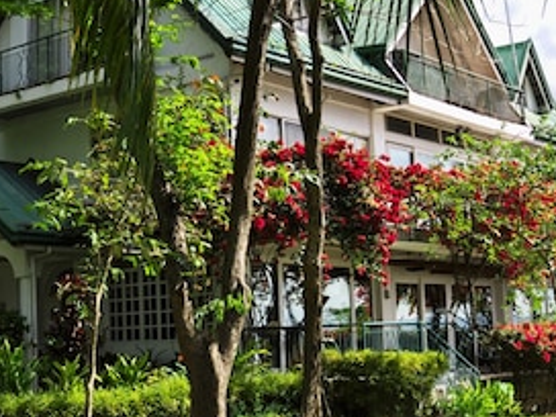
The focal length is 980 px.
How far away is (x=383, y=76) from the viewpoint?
70.2 feet

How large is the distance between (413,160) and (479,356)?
523cm

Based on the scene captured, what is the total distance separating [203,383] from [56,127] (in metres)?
13.4

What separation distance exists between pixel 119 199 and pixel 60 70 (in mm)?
8624

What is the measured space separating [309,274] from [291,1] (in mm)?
5325

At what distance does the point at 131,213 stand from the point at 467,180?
6.80m

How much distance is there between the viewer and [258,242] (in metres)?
16.9

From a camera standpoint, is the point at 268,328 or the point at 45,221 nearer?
the point at 45,221

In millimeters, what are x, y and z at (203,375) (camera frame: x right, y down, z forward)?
(-624, 1390, 8208)

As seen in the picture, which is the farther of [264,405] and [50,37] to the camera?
[50,37]

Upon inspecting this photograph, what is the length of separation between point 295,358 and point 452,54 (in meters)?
15.2

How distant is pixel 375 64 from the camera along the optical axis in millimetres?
21281

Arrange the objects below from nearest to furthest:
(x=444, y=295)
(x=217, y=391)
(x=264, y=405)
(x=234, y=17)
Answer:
(x=217, y=391)
(x=264, y=405)
(x=234, y=17)
(x=444, y=295)

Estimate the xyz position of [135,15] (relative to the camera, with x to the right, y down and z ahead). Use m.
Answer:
(-0.40, -0.55, 2.77)

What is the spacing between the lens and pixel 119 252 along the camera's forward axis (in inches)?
454

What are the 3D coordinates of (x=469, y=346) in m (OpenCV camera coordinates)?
(3.83, 2.77, 19.84)

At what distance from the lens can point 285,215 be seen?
16682 millimetres

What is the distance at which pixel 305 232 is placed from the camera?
16.9m

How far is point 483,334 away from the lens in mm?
20138

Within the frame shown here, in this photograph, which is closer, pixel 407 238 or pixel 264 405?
pixel 264 405

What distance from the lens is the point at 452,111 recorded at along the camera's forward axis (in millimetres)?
23479

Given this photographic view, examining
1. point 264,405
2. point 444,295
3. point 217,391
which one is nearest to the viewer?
point 217,391

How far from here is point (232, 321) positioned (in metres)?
8.39
